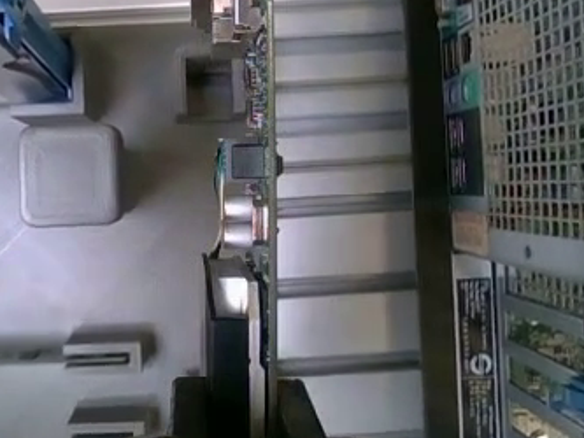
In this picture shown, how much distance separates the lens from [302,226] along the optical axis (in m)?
0.34

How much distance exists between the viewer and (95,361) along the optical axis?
12.25 inches

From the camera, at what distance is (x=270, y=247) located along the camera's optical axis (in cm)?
15.1

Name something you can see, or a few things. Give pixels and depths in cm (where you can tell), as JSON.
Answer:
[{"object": "upright gpu", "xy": [246, 135]}, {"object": "grey holder", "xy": [6, 288], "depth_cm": 31.7}]

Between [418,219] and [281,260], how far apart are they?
67 mm

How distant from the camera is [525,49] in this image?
0.832ft

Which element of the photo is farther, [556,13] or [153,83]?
[153,83]

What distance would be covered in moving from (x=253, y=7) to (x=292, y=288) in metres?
0.20

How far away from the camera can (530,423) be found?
313mm

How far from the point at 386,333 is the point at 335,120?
107mm

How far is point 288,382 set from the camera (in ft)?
0.52

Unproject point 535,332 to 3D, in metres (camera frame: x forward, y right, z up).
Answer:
(0.303, 0.099, -0.046)

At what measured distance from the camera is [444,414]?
1.117 ft

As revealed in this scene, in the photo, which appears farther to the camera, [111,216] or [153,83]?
[153,83]

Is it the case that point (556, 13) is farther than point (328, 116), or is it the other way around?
point (328, 116)

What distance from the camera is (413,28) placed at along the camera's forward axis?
32.6 centimetres

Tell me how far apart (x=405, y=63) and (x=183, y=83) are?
0.381 feet

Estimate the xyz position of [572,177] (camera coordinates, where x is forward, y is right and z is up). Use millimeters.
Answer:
(230, 87, 13)
